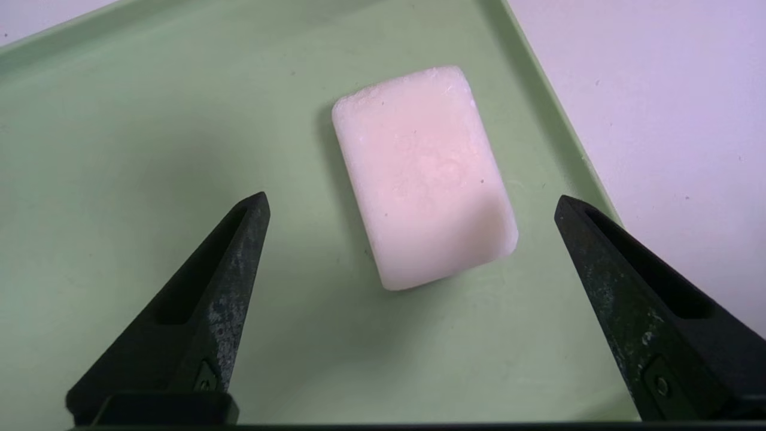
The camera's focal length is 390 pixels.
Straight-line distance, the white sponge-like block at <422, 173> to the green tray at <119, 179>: 0.140 m.
